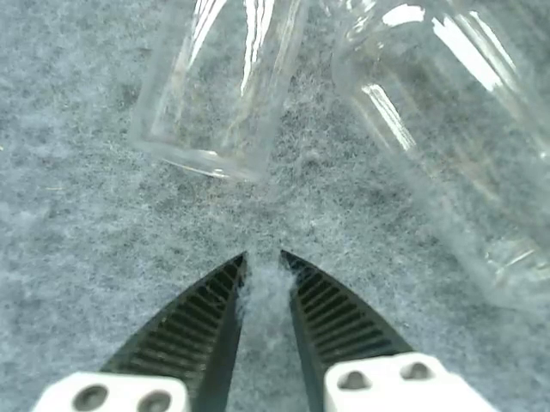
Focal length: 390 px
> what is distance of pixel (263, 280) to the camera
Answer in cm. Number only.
13.3
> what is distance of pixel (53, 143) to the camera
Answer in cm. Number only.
14.0
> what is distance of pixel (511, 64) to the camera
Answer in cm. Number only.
13.6
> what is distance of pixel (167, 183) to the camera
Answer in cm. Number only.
13.7
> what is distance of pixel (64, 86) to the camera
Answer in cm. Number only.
14.1
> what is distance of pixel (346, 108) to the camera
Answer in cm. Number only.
13.6
